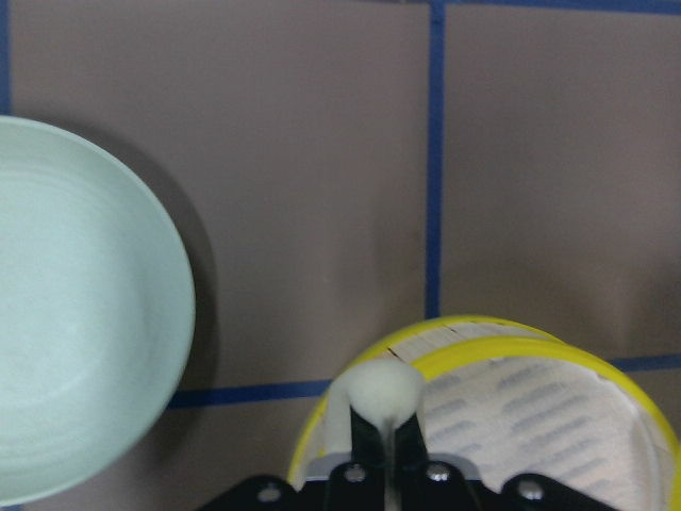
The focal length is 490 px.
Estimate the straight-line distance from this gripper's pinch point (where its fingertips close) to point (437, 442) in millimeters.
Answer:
84

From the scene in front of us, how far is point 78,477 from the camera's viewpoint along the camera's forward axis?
0.831 ft

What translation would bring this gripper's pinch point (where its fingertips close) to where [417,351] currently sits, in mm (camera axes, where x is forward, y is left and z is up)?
(99, -27, 8)

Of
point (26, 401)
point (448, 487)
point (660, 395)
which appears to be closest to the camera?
point (448, 487)

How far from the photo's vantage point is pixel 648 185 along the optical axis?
32.4 cm

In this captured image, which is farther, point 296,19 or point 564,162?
point 564,162

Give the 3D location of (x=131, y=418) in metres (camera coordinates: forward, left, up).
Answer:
(0.265, 0.114, -0.087)

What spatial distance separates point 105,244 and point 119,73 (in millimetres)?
94

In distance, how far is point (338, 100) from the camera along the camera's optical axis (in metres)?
0.291

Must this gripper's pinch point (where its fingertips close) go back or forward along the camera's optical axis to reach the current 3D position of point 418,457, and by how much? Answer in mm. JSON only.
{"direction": "back", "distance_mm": 37}

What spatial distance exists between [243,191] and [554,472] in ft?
0.718

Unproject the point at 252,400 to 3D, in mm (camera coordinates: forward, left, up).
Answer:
(291, 53, -84)

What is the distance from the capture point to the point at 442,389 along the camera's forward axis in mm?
233

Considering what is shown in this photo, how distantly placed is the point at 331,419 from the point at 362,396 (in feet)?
0.039

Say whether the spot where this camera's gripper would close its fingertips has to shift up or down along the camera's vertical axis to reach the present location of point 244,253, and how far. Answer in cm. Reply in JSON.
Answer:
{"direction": "up", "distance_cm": 6.0}

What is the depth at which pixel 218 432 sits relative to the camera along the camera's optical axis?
0.947 feet

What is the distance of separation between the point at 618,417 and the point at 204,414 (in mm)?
220

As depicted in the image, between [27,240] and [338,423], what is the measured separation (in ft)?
0.704

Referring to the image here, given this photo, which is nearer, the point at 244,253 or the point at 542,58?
the point at 244,253

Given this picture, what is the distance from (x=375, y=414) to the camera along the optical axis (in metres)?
0.143

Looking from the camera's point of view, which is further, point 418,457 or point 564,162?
point 564,162

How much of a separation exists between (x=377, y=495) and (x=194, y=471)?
0.216 metres

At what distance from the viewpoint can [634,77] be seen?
0.319m

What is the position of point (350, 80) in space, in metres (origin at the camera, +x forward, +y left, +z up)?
(0.291, -0.004, 0.105)

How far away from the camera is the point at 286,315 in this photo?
292 mm

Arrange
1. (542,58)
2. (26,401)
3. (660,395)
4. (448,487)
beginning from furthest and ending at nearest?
(660,395) → (542,58) → (26,401) → (448,487)

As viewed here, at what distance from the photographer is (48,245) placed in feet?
0.877
